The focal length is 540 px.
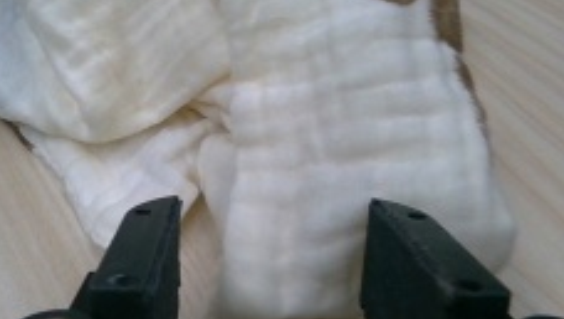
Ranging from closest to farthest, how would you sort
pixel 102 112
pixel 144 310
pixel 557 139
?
pixel 144 310, pixel 102 112, pixel 557 139

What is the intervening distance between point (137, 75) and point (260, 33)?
31 millimetres

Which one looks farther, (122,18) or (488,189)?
(122,18)

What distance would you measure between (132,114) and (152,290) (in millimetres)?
70

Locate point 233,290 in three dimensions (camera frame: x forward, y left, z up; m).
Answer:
(0.095, 0.009, -0.024)

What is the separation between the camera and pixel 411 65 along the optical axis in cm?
12.1

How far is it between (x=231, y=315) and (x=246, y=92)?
0.149ft

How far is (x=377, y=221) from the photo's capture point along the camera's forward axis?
0.089m

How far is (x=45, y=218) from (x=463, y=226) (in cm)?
10.4

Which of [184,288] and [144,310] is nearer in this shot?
[144,310]

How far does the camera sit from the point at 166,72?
127mm

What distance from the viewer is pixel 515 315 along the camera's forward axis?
13.5 cm

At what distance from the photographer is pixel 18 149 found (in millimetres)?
151

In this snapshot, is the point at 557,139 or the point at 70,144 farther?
the point at 557,139

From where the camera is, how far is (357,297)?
0.337 ft

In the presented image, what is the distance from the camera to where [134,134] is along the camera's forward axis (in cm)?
13.4

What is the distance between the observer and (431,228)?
0.084m

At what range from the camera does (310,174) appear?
4.14 inches

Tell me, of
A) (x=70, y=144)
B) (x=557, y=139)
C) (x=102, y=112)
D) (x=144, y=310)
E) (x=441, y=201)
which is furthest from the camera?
(x=557, y=139)

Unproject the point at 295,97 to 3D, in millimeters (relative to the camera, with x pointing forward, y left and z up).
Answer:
(119, -2, 13)

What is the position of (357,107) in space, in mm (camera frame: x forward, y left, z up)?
(121, -16, 11)

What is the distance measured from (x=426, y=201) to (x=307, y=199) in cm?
2.1

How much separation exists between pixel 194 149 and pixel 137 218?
0.043 metres
